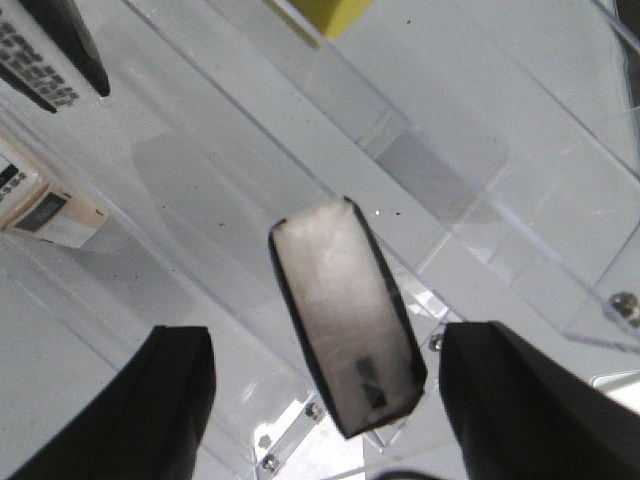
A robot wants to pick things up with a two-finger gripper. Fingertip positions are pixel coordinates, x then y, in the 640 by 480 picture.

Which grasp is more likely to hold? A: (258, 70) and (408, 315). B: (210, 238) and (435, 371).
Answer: B

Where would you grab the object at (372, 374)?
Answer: [[246, 343], [402, 278]]

